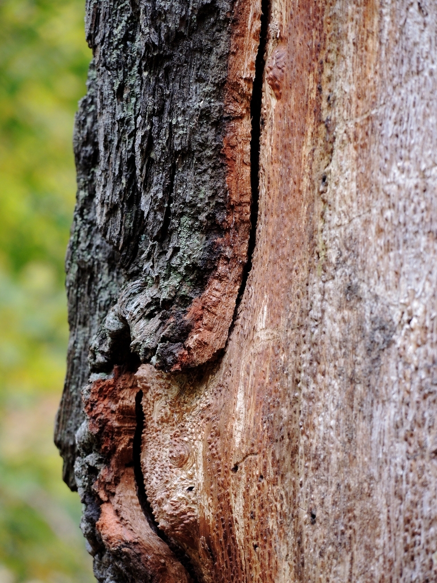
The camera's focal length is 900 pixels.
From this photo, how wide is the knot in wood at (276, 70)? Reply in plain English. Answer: I'd estimate 9mm.
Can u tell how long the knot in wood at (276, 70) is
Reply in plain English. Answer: Maybe 25mm.
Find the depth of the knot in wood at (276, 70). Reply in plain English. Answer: 421mm or so.
